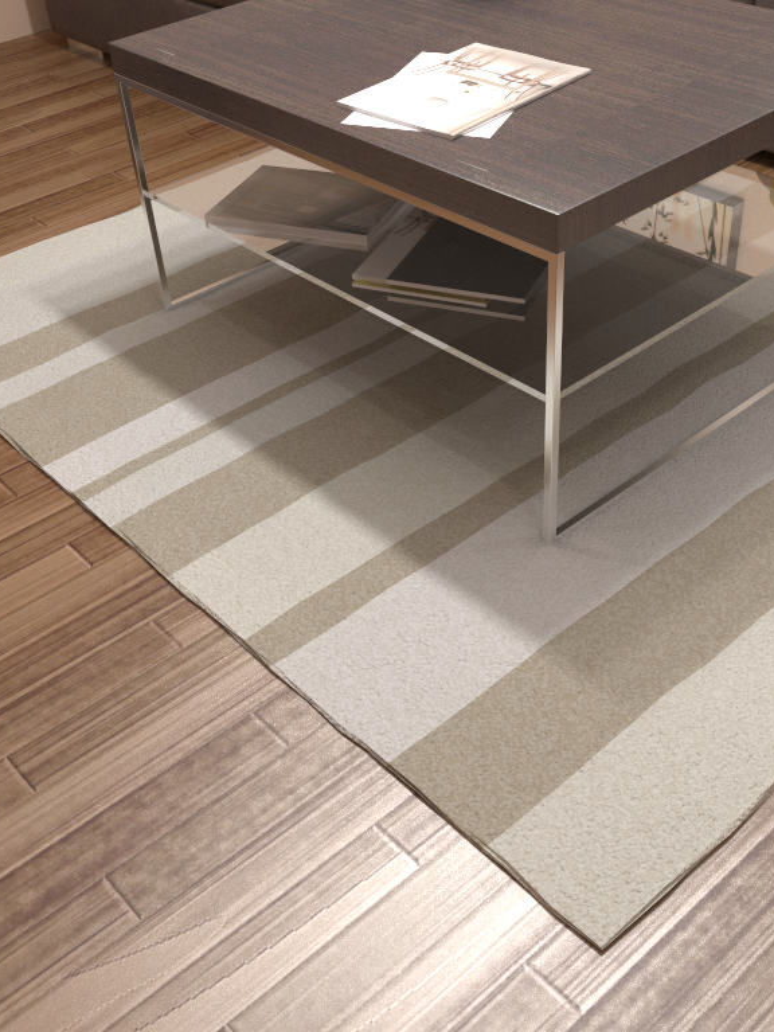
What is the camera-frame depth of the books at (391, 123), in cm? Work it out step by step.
Opposite edges: (352, 111), (501, 125)
Real size across the view ≈ 23.5 cm
Size in pixels = √((501 − 352)² + (125 − 111)²) = 150 px
Focal length ≈ 1190 px
Distance = focal length × real size / size in pixels = 1190 × 23.5 / 150 = 186.4 cm
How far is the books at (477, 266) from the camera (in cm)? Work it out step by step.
Opposite edges: (412, 248), (531, 296)
Real size across the view ≈ 22.0 cm
Size in pixels = √((531 − 412)² + (296 − 248)²) = 128 px
Distance = focal length × real size / size in pixels = 1190 × 22.0 / 128 = 204.5 cm
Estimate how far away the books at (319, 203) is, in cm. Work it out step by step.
Opposite edges: (226, 195), (400, 218)
Real size across the view ≈ 33.3 cm
Size in pixels = √((400 − 226)² + (218 − 195)²) = 176 px
Distance = focal length × real size / size in pixels = 1190 × 33.3 / 176 = 225.2 cm
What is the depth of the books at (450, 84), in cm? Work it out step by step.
Opposite edges: (348, 95), (565, 84)
Real size across the view ≈ 34.3 cm
Size in pixels = √((565 − 348)² + (95 − 84)²) = 217 px
Distance = focal length × real size / size in pixels = 1190 × 34.3 / 217 = 188.1 cm
